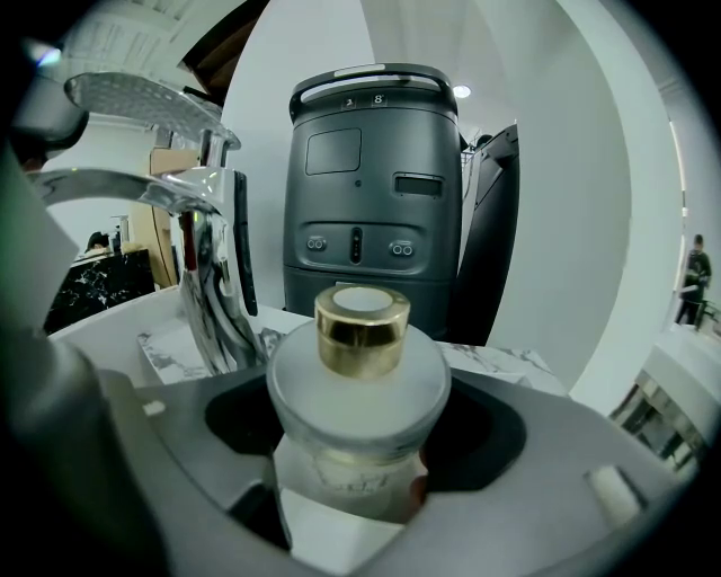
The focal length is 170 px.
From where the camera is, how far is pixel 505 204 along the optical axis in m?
0.448

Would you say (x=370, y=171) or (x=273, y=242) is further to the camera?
(x=273, y=242)

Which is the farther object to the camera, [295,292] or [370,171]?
[295,292]

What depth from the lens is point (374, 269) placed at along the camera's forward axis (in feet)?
1.428

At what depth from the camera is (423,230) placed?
395 mm

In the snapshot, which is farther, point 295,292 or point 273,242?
point 273,242

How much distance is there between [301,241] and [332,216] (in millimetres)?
123

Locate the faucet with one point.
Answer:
[208,236]

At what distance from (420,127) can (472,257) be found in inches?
20.65

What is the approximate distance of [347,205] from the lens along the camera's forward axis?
410 millimetres

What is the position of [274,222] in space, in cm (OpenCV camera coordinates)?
(-36.1, -25.1, 64.7)

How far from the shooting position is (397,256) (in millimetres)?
418

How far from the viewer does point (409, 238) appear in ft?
1.323

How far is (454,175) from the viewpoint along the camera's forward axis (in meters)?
0.371

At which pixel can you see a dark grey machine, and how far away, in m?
(372, 191), 0.388 m

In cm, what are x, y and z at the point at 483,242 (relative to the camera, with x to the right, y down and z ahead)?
(47.7, -15.5, 57.0)

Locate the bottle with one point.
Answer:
(358,373)

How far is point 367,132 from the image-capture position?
0.349m

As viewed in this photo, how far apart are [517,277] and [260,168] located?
837mm

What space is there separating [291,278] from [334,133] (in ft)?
1.453
